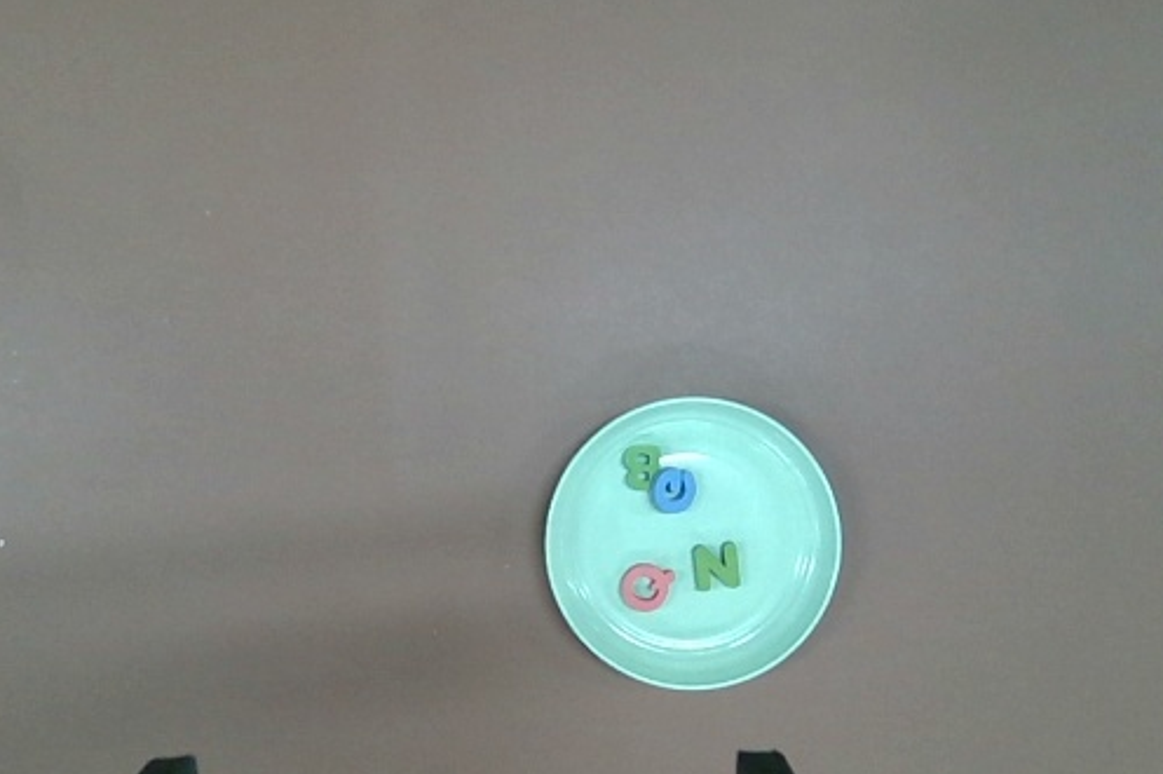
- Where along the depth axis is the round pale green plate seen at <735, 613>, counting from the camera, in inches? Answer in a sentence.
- The round pale green plate seen at <735, 613> is at a depth of 24.8 in.
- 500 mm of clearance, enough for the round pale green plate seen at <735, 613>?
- yes
